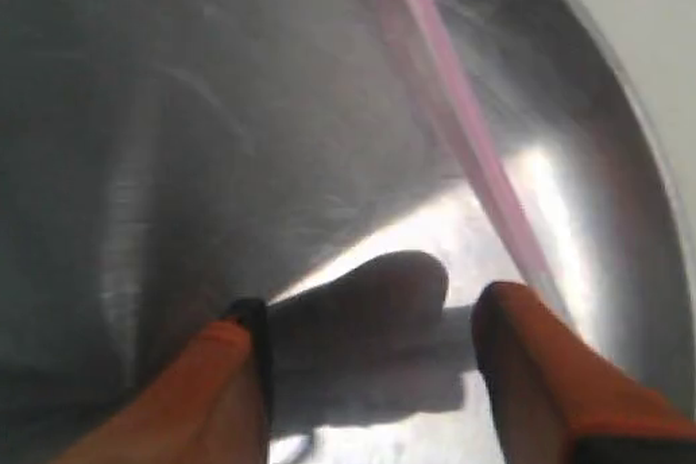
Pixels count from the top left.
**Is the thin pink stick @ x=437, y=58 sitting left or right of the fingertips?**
right

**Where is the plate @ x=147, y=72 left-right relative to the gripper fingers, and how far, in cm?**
left by 4.8 cm

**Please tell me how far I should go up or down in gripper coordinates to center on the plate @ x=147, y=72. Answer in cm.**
up by 4.0 cm

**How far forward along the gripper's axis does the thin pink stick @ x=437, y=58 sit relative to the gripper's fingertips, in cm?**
about 5.7 cm

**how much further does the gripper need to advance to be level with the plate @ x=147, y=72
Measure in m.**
about 0.042 m

